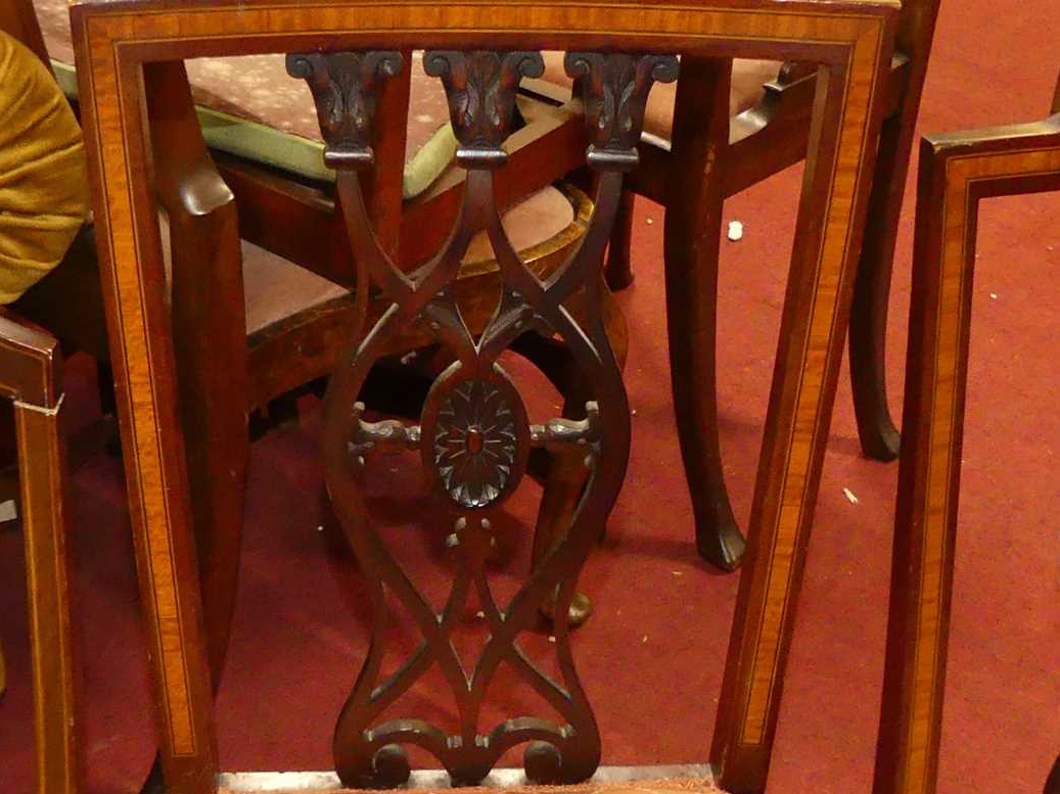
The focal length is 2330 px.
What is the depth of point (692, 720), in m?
2.027
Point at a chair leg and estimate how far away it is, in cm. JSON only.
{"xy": [697, 364], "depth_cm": 205.3}
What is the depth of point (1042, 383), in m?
2.449
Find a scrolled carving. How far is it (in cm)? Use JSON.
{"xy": [470, 462], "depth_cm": 141.7}
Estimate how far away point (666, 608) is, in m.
2.142
